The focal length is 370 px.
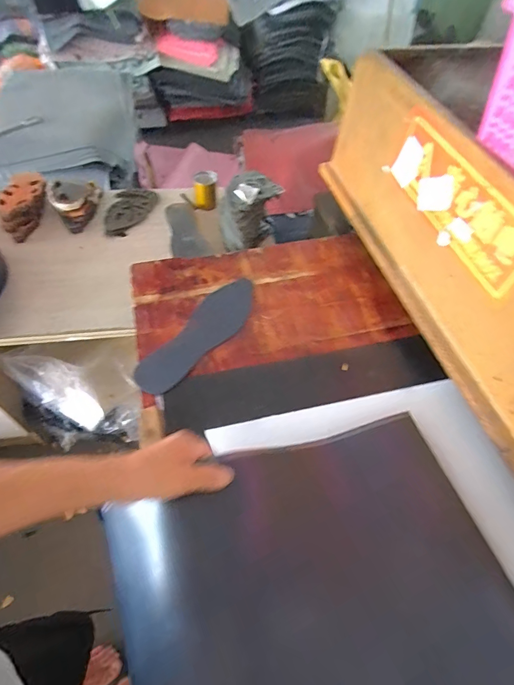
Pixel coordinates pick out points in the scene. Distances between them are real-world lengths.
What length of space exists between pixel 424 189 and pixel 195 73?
2.296 meters

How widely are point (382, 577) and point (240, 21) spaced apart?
2.742 metres

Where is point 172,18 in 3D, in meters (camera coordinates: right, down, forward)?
(-0.456, -1.749, 2.014)

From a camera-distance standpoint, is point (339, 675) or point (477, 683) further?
point (339, 675)

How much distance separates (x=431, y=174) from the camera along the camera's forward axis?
24.70 inches

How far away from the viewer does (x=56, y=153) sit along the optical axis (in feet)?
5.025

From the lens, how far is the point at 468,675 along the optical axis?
1.661 ft

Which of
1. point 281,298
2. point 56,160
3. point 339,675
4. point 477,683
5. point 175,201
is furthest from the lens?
point 56,160

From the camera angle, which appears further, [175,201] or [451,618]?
[175,201]

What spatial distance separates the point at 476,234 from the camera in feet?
1.840

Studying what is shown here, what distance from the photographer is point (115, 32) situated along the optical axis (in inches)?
82.74

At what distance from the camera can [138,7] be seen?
6.431 feet

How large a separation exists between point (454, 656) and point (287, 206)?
1.717m

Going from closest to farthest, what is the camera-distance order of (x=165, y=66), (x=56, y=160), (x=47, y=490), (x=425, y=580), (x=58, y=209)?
(x=47, y=490), (x=425, y=580), (x=58, y=209), (x=56, y=160), (x=165, y=66)

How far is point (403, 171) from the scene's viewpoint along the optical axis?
0.689m

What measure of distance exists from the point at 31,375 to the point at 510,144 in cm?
128.9

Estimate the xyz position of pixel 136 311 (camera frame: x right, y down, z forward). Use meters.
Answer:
(-0.244, -0.063, 0.755)

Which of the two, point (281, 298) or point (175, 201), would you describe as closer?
point (281, 298)

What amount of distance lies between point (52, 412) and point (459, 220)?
121.0 cm

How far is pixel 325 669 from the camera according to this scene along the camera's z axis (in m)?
0.558

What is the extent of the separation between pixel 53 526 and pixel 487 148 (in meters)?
1.566

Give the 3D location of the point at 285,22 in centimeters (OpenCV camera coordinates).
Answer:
(16.4, -181.1, 211.1)

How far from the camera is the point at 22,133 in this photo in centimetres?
158.2
